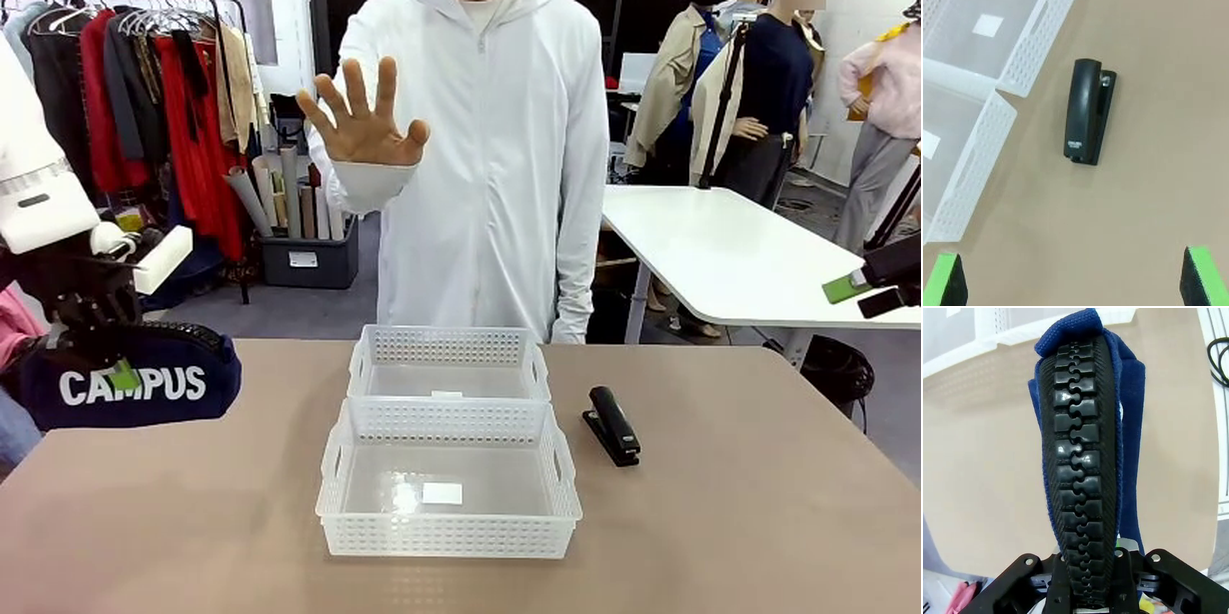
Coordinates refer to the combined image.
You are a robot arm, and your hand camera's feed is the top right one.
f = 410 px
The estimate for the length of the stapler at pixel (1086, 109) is 11.4 cm.
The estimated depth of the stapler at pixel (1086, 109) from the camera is 44.7 cm.
